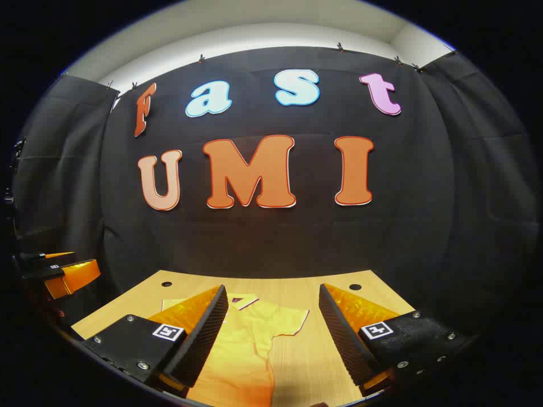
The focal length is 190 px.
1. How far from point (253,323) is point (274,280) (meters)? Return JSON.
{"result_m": 0.342}
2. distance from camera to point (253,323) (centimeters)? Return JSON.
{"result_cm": 43.2}
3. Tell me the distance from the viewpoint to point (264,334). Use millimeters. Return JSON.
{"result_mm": 377}
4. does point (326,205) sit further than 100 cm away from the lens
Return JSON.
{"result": false}
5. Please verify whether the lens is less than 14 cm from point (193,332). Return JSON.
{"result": true}
